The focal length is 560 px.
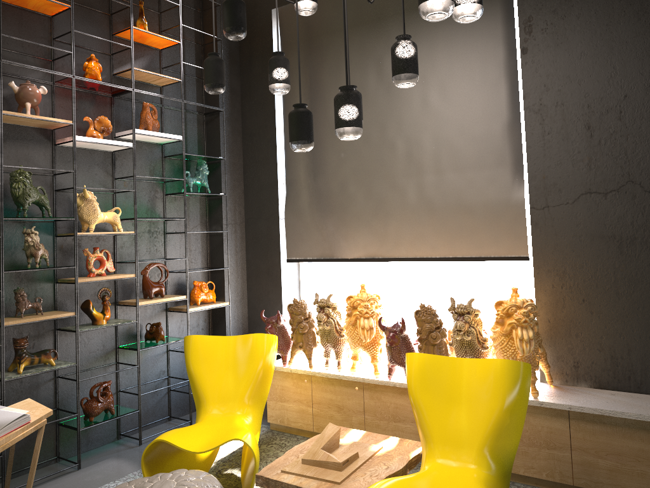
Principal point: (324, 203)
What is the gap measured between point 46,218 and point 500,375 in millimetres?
3018

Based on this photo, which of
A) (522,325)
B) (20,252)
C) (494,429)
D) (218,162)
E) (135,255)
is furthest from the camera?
(218,162)

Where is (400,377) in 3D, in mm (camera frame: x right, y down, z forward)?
(526, 1208, 3892)

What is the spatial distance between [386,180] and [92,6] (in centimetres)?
274

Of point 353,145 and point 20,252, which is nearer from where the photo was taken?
point 20,252

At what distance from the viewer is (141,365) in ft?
15.2

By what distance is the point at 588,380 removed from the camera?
11.5 feet

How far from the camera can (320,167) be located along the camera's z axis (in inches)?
195

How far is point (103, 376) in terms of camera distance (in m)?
4.34

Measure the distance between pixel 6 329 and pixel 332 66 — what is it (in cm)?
321

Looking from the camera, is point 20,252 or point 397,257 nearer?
point 20,252

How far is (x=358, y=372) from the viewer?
4.10m

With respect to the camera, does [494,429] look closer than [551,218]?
Yes

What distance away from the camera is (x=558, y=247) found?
362 cm

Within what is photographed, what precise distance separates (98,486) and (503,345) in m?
2.70

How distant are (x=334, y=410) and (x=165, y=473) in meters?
1.57

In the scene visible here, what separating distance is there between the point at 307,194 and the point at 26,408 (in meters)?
2.70

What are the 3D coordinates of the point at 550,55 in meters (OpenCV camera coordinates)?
(1.47, -0.97, 3.67)

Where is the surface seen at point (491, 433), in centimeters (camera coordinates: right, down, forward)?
(80, 111, 271)

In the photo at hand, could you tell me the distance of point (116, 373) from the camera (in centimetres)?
444

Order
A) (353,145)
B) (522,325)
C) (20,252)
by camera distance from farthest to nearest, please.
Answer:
1. (353,145)
2. (20,252)
3. (522,325)

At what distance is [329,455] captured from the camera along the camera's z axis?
2.97 m

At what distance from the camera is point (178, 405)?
4.91 meters
